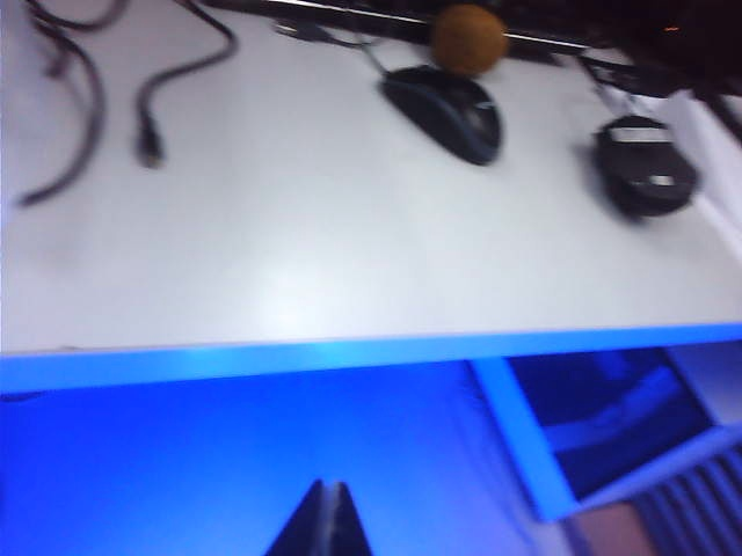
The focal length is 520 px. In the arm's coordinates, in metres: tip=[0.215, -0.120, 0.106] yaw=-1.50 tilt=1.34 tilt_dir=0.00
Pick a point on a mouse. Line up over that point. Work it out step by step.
Mouse: pixel (449, 107)
Spot straight below the gripper: below the picture
Gap right in the picture ~ 0.075 m
Gap up in the picture ~ 0.319 m
Picture right, in the arm's axes = (cos(yaw), sin(yaw)) = (cos(-1.50), sin(-1.50)) = (0.071, -0.997)
Picture up, in the arm's axes = (-sin(yaw), cos(yaw)) = (0.997, 0.071)
Move = gap right * picture right + gap up * picture up = 0.075 * (0.071, -0.997) + 0.319 * (0.997, 0.071) = (0.323, -0.052) m
Goal = tip + move = (0.215, -0.120) + (0.323, -0.052) = (0.538, -0.172) m
Length of the move = sqrt(0.323**2 + (-0.052)**2) = 0.327 m
Lined up already (within 0.02 m)? 0.327 >= 0.02, so no
